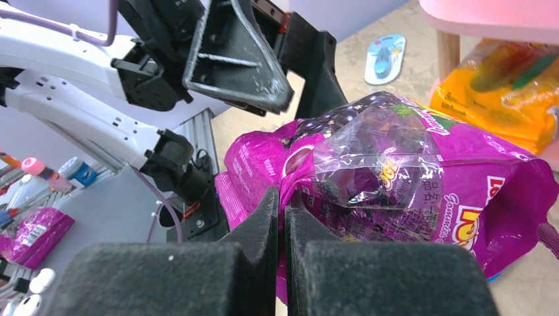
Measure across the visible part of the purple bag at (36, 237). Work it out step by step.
Real size ≈ 9.6 cm
Opposite edges: (19, 223), (51, 249)
Size in pixels = √((51 - 19)² + (249 - 223)²) = 41 px
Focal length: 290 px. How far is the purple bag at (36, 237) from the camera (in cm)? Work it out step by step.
Distance = focal length · real size / size in pixels = 290 · 9.6 / 41 = 67.9 cm
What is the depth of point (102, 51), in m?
0.318
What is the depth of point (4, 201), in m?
1.122
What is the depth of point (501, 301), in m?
0.290
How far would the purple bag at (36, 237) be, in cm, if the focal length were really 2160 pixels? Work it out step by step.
Distance = focal length · real size / size in pixels = 2160 · 9.6 / 41 = 505.8 cm
